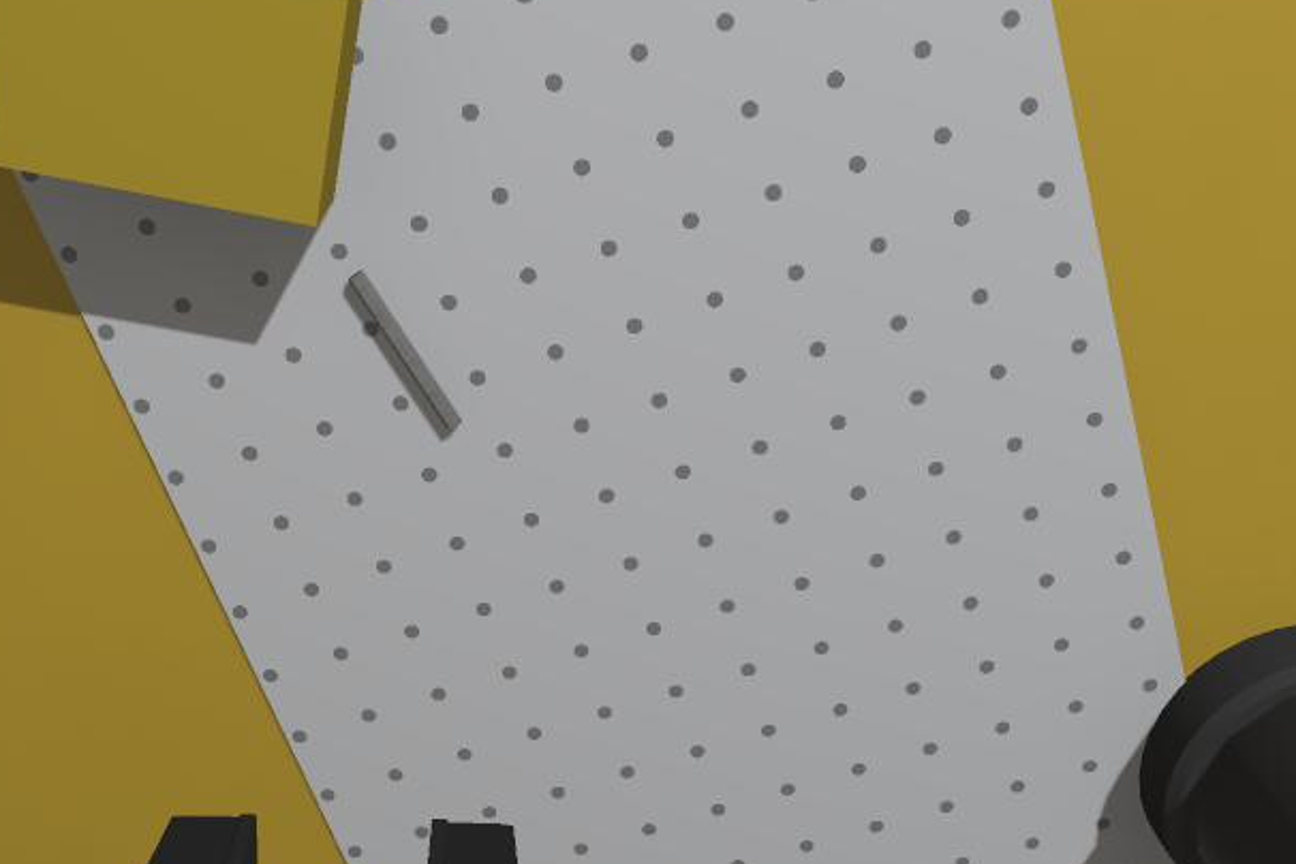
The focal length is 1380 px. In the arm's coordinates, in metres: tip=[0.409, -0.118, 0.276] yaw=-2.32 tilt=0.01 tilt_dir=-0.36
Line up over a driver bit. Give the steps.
Driver bit: at (405, 349)
Spot straight below the gripper: (447, 317)
Error right in the image ≈ -0.010 m
Error up in the image ≈ -0.008 m
Image right, in the arm's axes = (cos(yaw), sin(yaw)) = (cos(-2.32), sin(-2.32)) = (-0.681, -0.732)
Image up, in the arm's axes = (-sin(yaw), cos(yaw)) = (0.732, -0.681)
Move = error right × image right + error up × image up = -0.010 × (-0.681, -0.732) + (-0.008) × (0.732, -0.681) = (0.001, 0.013) m
Target = tip + move = (0.409, -0.118) + (0.001, 0.013) = (0.410, -0.105) m
Length of the move = √(0.001² + 0.013²) = 0.013 m
Lined up before moving (within 0.02 m)? 0.013 < 0.02, so yes
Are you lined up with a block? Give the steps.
Block: at (170, 73)
Spot straight below the gripper: (447, 317)
Error right in the image ≈ -0.060 m
Error up in the image ≈ 0.062 m
Image right, in the arm's axes = (cos(yaw), sin(yaw)) = (cos(-2.32), sin(-2.32)) = (-0.681, -0.732)
Image up, in the arm's axes = (-sin(yaw), cos(yaw)) = (0.732, -0.681)
Move = error right × image right + error up × image up = -0.060 × (-0.681, -0.732) + 0.062 × (0.732, -0.681) = (0.086, 0.002) m
Target = tip + move = (0.409, -0.118) + (0.086, 0.002) = (0.495, -0.116) m
Length of the move = √(0.086² + 0.002²) = 0.086 m
Lined up (within 0.02 m)? 0.086 ≥ 0.02, so no
